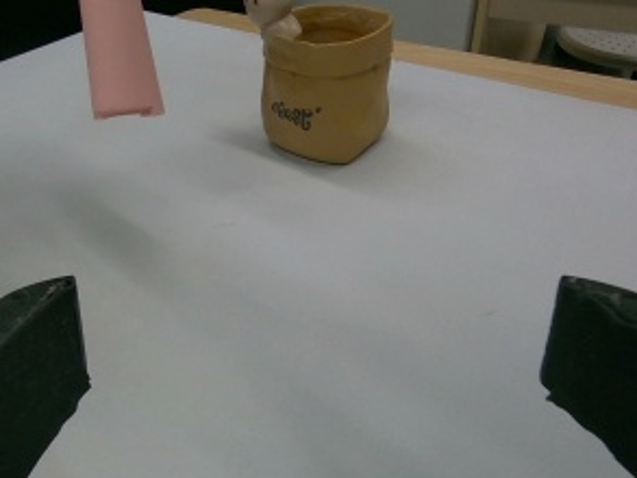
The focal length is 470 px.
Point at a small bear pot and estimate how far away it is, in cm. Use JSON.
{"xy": [325, 70], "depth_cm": 26.3}
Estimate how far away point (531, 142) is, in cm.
29.8
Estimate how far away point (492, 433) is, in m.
0.165
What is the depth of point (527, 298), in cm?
20.7
